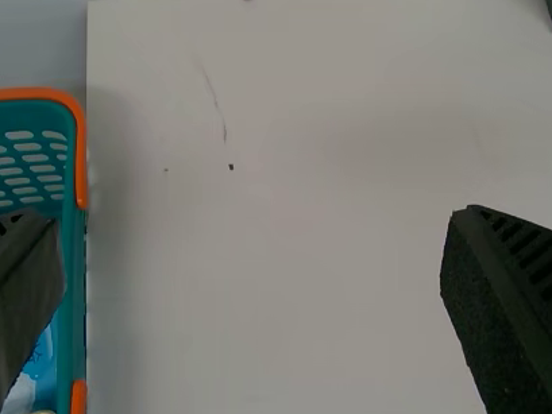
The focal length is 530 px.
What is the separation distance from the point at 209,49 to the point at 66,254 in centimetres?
25.4

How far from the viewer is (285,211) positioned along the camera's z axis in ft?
1.49

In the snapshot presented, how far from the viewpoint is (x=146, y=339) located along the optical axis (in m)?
0.41

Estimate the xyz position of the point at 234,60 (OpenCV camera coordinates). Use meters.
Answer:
(-0.042, -0.147, 0.519)

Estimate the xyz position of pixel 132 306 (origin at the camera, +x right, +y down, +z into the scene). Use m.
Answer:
(-0.113, 0.078, 0.424)

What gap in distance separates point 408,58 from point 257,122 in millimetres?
169

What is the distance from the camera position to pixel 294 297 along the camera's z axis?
0.42 m

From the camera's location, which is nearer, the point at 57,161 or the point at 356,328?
the point at 356,328

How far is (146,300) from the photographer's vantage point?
42.6 centimetres

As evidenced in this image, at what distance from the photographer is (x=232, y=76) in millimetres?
511

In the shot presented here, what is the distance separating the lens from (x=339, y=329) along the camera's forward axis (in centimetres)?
41.5

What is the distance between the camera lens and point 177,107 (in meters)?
0.50

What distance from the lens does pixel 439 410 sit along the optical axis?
391 millimetres

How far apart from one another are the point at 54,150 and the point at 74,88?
18.6 centimetres

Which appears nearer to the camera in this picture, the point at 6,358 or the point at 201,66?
the point at 6,358

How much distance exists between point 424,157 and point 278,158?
133 millimetres

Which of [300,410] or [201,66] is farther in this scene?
[201,66]

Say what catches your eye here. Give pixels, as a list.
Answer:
- teal basket (70, 304)
